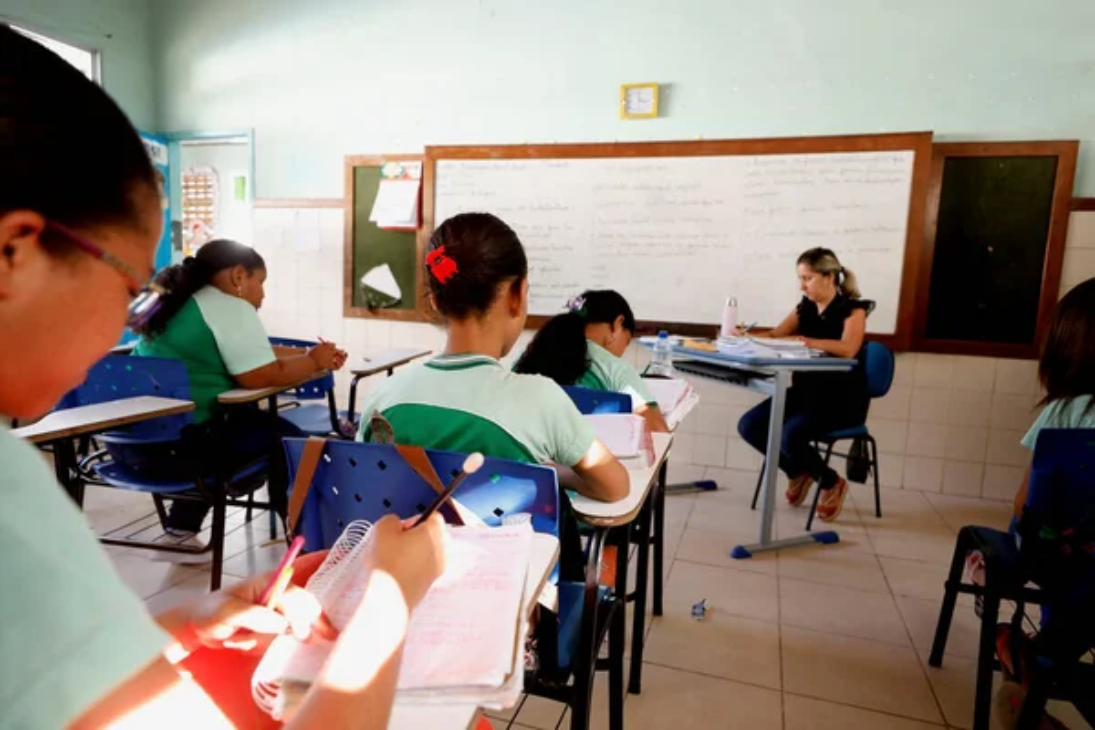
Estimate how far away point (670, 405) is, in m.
2.194
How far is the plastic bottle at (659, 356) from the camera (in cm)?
326.2
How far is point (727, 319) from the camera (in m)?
3.334
